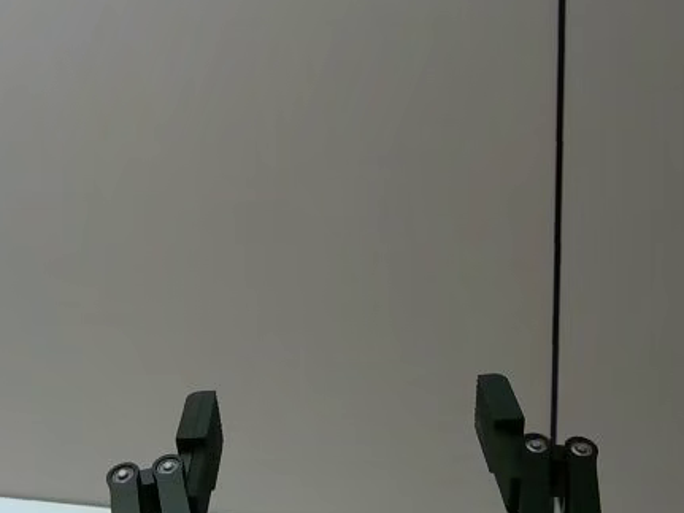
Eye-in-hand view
**Question:** Estimate depth: pixel (667, 197).
Options: 36.1cm | 22.4cm | 13.9cm
**Answer:** 36.1cm

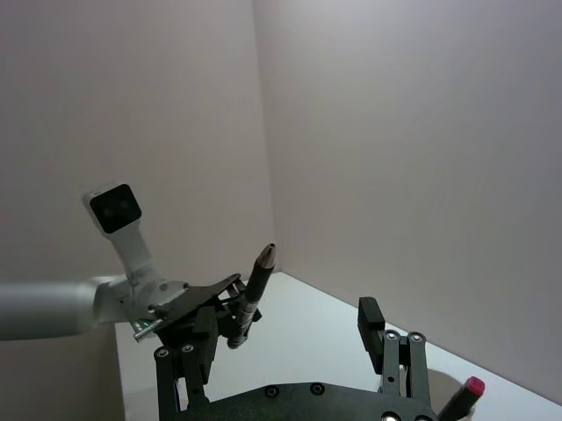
**Question:** Estimate depth: pixel (130, 374).
Options: 112.7cm | 36.3cm | 64.0cm
**Answer:** 64.0cm

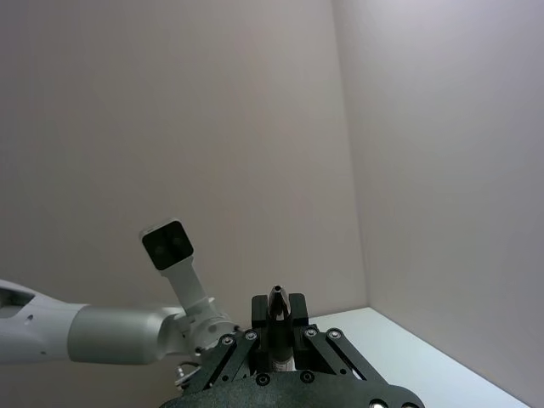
**Question:** Estimate depth: pixel (348, 382).
Options: 19.0cm | 9.4cm
**Answer:** 9.4cm

